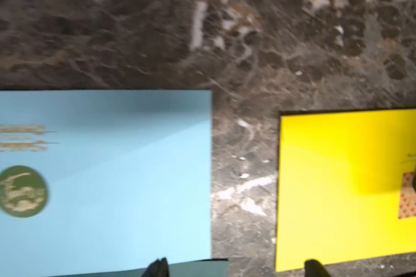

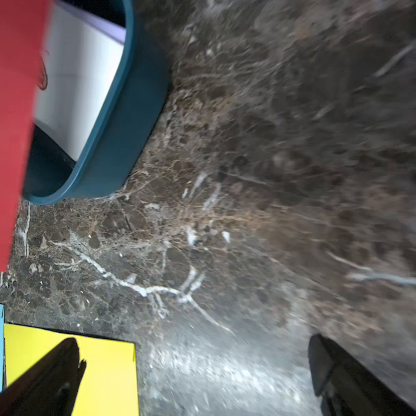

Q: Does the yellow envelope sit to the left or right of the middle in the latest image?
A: left
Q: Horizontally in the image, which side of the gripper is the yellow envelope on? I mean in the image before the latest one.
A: right
